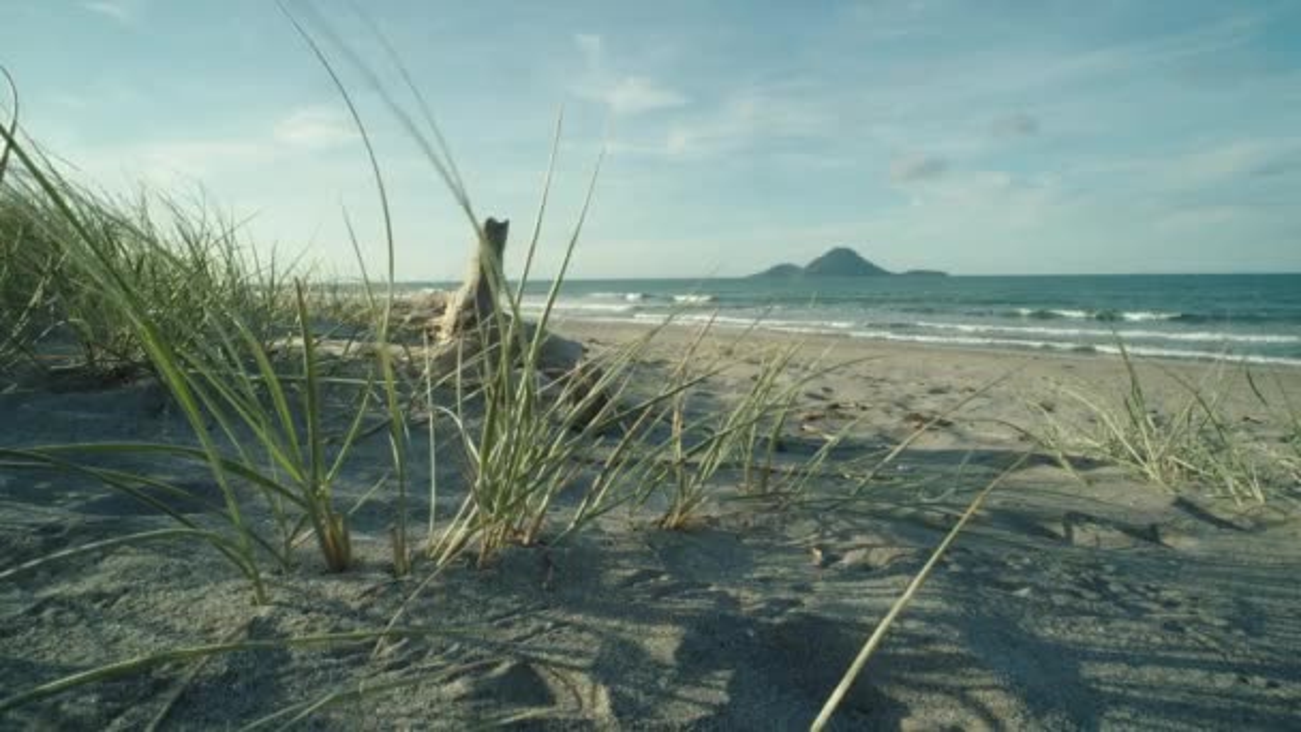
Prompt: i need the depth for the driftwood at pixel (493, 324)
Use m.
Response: 3.749 m, roughly.

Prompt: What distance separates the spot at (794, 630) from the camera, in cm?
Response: Maybe 217.7 cm.

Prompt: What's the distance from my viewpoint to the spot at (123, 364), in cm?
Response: Around 284.3 cm.

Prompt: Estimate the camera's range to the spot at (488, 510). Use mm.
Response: About 2213 mm from the camera.

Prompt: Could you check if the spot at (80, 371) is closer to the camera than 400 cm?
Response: Yes.

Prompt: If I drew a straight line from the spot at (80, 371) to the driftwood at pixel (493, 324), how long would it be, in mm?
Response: 1543 mm or so.

